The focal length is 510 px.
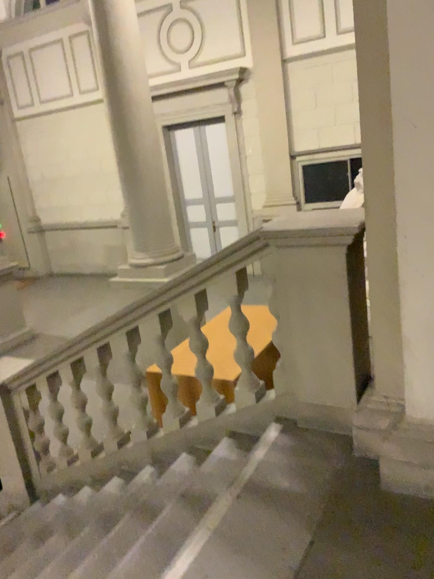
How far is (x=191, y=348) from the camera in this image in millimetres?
2856

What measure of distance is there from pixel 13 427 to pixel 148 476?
4.58ft

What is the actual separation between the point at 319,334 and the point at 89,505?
6.10 ft

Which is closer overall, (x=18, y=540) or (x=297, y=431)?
(x=297, y=431)

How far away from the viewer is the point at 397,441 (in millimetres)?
2023

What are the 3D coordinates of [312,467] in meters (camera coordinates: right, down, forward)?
(0.42, 0.78, 2.24)

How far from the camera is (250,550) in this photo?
1839 millimetres

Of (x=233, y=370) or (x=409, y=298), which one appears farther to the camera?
(x=233, y=370)

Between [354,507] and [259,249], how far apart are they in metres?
1.17

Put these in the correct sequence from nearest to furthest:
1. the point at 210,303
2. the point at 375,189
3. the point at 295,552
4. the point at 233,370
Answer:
the point at 295,552, the point at 375,189, the point at 210,303, the point at 233,370

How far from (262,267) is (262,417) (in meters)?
0.84

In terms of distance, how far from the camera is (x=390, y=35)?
1633 millimetres

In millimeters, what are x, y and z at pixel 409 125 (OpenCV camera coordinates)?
(637, -542, 1669)

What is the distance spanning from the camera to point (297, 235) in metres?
2.24

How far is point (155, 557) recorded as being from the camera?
2073 millimetres

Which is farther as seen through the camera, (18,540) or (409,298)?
(18,540)

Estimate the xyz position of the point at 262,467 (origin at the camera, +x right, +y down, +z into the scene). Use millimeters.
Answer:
(205, 804, 2300)

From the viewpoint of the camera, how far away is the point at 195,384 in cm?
374

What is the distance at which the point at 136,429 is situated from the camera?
357 cm

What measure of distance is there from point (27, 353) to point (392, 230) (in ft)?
11.2

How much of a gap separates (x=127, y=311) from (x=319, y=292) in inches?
48.3

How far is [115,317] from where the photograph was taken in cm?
302

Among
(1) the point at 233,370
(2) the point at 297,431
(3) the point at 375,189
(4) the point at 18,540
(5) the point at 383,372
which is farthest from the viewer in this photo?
(1) the point at 233,370
